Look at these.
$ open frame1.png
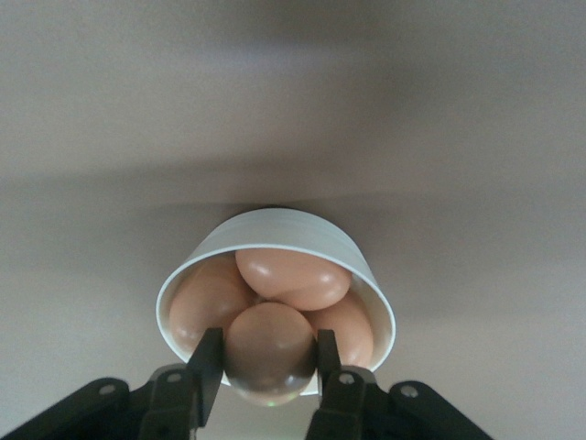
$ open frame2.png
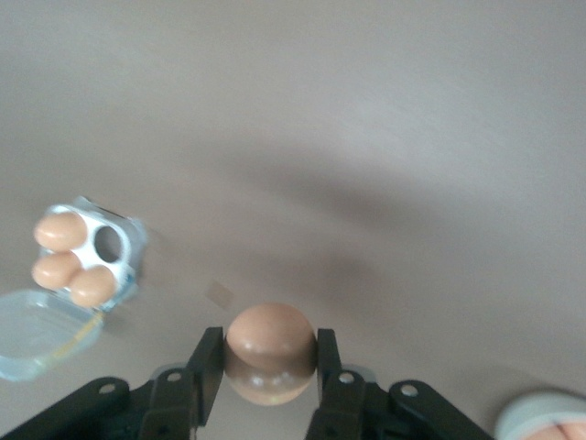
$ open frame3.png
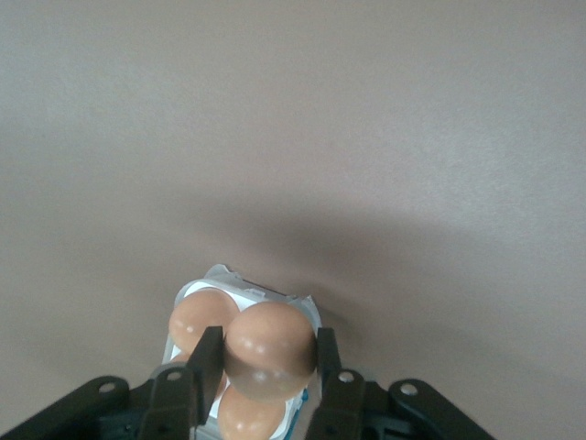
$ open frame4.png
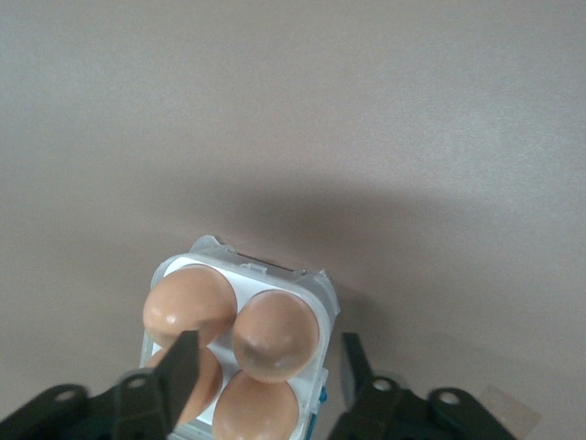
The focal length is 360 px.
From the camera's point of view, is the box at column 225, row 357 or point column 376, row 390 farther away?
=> The box at column 225, row 357.
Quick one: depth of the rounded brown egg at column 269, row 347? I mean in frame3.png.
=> 14.0 cm.
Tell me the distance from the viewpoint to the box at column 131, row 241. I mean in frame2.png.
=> 36.8 cm.
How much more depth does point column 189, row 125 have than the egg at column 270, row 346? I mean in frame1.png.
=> 2.7 cm.
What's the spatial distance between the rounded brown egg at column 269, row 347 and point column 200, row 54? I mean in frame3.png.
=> 23.3 cm.
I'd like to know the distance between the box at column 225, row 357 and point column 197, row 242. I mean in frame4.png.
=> 7.2 cm.
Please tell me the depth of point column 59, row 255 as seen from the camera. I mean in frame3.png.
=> 32.4 cm.
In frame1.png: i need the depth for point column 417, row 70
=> 14.5 cm.
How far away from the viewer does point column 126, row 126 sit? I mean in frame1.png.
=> 16.7 cm.
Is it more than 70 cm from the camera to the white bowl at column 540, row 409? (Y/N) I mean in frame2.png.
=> N.
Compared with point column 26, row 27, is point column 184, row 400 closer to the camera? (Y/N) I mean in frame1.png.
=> Y.
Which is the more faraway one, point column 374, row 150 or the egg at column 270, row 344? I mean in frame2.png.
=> Point column 374, row 150.
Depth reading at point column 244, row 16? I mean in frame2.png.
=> 32.7 cm.
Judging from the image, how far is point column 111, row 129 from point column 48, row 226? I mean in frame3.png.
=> 11.3 cm.
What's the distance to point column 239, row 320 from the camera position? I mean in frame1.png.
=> 15.0 cm.
